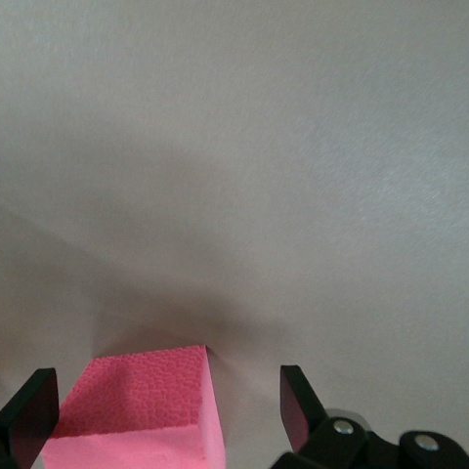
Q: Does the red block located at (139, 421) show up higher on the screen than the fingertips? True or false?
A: false
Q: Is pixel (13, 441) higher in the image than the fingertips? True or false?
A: false
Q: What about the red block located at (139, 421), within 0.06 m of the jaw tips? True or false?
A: true
